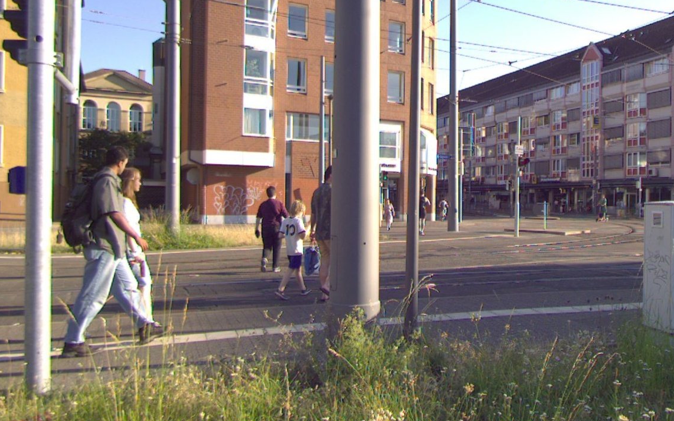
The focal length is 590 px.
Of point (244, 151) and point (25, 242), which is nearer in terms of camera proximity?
point (25, 242)

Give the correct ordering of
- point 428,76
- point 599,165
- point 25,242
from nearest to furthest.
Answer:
point 25,242 → point 428,76 → point 599,165

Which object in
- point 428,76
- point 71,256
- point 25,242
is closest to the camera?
point 25,242

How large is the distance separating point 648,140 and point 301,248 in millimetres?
58904

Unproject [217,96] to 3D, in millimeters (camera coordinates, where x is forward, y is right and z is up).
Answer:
(33975, -6556, 6146)

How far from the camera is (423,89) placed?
41770 millimetres

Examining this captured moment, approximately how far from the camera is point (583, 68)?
65.7 meters

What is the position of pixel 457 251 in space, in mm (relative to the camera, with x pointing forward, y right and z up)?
(14633, 3060, -996)

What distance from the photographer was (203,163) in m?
34.8

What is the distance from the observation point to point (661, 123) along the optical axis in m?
54.7

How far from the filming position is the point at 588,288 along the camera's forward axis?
27.2 feet

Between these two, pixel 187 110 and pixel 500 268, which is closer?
pixel 500 268

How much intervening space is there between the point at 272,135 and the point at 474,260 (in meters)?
25.0

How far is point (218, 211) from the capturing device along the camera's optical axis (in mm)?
35202

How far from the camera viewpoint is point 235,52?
34.2 metres

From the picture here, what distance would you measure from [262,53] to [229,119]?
4.73m

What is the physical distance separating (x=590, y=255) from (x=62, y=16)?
1167 cm

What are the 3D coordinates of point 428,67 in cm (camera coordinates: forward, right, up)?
(4258, 671, 1018)

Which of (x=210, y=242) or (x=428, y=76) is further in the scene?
(x=428, y=76)

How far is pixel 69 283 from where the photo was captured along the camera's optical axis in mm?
5527

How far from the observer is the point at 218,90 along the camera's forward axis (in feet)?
112

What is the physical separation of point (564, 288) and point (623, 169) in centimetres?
5837

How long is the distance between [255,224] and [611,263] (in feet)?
24.4
